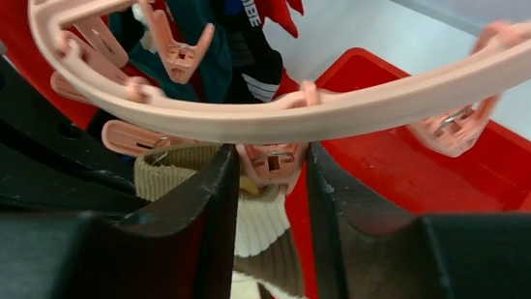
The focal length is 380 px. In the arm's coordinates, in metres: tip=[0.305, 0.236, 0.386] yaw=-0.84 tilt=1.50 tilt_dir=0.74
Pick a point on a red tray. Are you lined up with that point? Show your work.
Red tray: pixel (507, 172)
Where the gripper would land, going straight down: (329, 293)
Error right in the image ≈ 0.233 m
Error up in the image ≈ 0.124 m
Image right, in the arm's axes = (cos(yaw), sin(yaw)) = (cos(-0.84), sin(-0.84)) = (0.667, -0.745)
Image up, in the arm's axes = (-sin(yaw), cos(yaw)) = (0.745, 0.667)
Move = error right × image right + error up × image up = 0.233 × (0.667, -0.745) + 0.124 × (0.745, 0.667) = (0.248, -0.091) m
Goal = tip + move = (0.305, 0.236) + (0.248, -0.091) = (0.553, 0.145) m
Length of the move = √(0.248² + (-0.091)²) = 0.264 m
Lined up (within 0.02 m)? 0.264 ≥ 0.02, so no
